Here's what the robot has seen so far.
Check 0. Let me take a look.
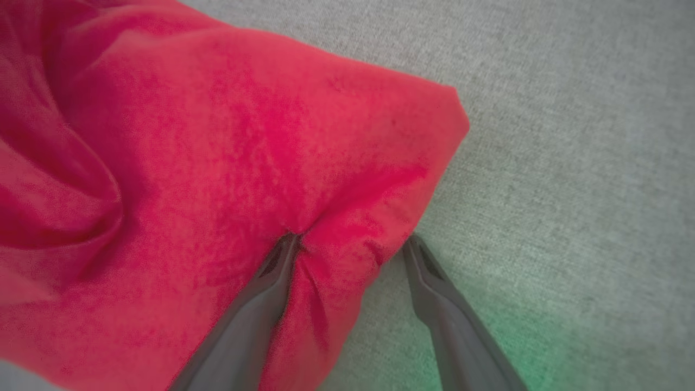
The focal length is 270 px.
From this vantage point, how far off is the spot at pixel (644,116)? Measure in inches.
3.5
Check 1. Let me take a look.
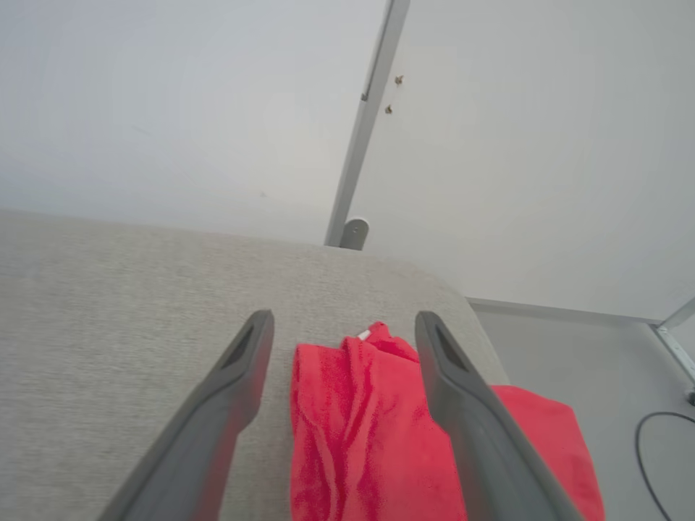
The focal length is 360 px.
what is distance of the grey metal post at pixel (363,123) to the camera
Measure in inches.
17.4
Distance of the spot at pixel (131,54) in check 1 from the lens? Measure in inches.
14.5
